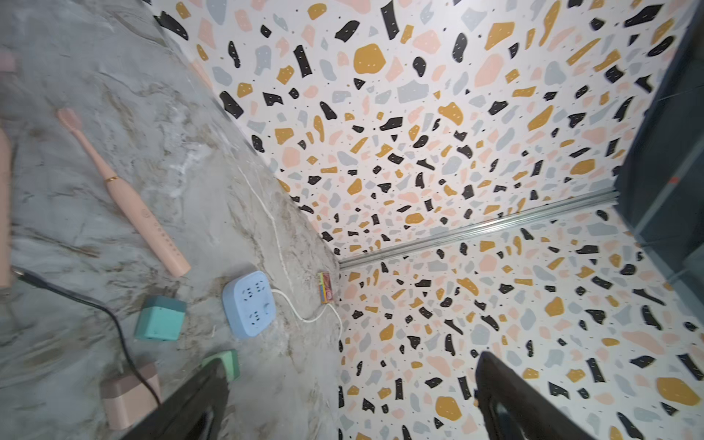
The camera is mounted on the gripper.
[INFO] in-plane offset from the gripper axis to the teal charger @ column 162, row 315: left: 22.4 cm, down: 13.4 cm
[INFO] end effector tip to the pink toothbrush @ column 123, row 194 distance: 35.0 cm
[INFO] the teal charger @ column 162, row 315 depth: 29.9 cm
